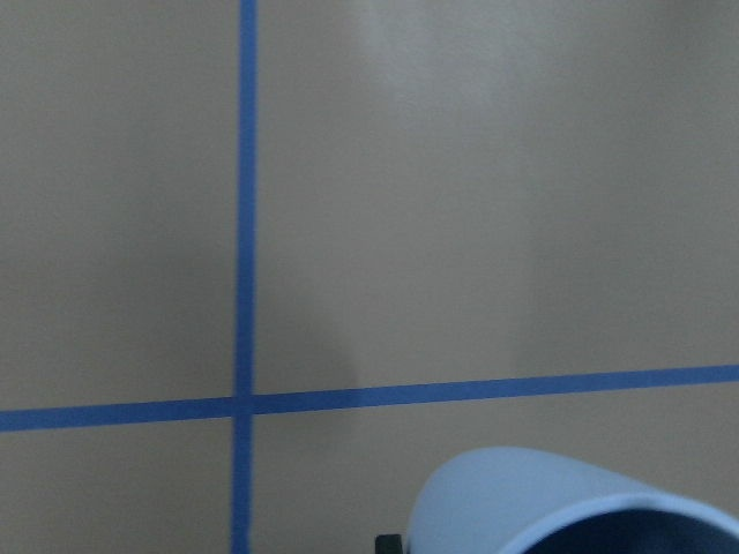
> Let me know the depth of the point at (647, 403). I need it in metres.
0.311
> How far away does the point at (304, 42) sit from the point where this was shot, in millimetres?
310
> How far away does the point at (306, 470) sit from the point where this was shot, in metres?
0.274
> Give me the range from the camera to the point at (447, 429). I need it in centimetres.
29.0
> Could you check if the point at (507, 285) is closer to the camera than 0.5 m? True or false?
true
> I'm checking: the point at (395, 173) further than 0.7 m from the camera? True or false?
false
